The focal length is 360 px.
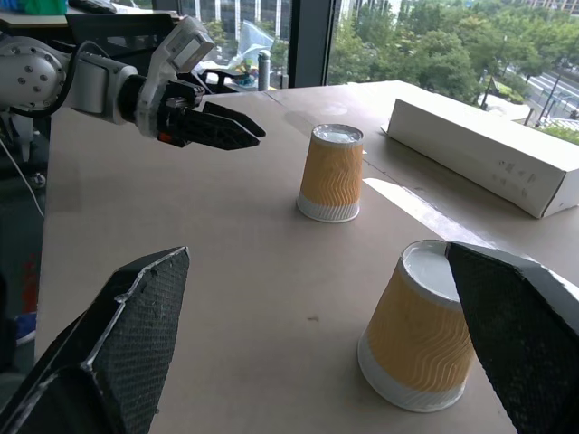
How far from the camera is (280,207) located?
15.73 inches

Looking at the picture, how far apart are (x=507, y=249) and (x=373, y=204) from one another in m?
0.144

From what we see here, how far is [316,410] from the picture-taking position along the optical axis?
0.706 ft

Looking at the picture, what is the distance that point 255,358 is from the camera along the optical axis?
24.3 centimetres

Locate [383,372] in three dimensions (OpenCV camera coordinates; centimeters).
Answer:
(6.2, 9.8, 22.4)

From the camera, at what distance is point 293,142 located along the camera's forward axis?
56.3 cm

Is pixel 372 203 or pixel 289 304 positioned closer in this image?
pixel 289 304

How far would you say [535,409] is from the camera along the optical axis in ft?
0.218

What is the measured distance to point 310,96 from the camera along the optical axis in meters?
0.768

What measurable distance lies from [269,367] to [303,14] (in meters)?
1.279

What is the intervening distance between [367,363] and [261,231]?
0.171m

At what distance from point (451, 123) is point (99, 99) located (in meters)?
0.435

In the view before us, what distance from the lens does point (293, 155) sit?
0.522 metres

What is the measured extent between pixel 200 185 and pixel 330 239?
17.4 centimetres

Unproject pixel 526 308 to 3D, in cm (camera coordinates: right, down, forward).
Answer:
(4.7, 1.8, 6.9)

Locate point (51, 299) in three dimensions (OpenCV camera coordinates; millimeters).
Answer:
(-181, 64, 274)

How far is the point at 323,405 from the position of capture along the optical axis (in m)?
0.218

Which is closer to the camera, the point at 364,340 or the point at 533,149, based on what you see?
the point at 364,340

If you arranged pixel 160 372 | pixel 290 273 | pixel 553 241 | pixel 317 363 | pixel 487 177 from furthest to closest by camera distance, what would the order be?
pixel 487 177 → pixel 553 241 → pixel 290 273 → pixel 317 363 → pixel 160 372

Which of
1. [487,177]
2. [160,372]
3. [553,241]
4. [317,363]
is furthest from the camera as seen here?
[487,177]

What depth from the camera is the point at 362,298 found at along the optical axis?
0.295 m

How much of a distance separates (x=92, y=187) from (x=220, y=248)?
7.47 inches
